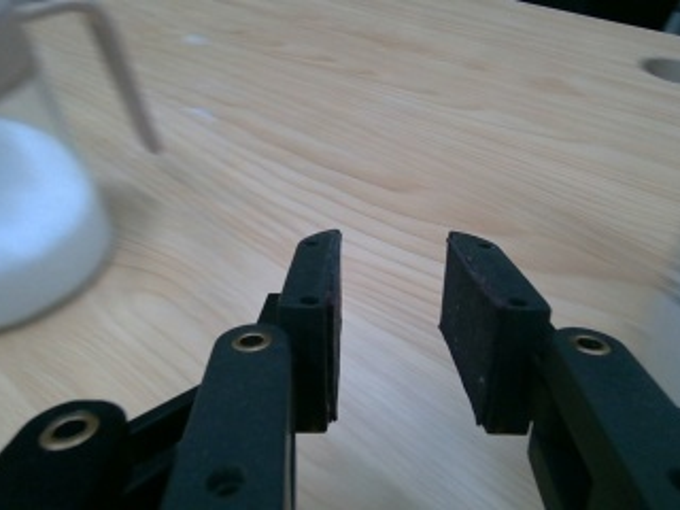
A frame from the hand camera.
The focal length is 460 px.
Find how much deeper the point at (411, 198) is than the point at (45, 217) in this image. A rough figure will do. Answer: By about 7 cm.
How much distance separates the camera from the point at (158, 39)? A rough figure will do. Answer: Somewhere near 37 cm.
what depth is the point at (360, 313) at
A rough figure will do. Answer: 17 cm from the camera.
The point at (139, 183) or the point at (411, 464): which one is farther away from the camera? Answer: I'd go with the point at (139, 183).
Is the point at (574, 351) less than 11 cm from the camera? Answer: Yep.
